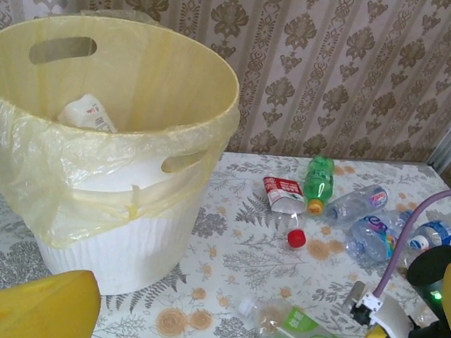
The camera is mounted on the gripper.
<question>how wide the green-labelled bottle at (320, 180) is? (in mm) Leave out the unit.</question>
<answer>56</answer>
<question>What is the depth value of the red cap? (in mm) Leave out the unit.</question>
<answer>598</answer>
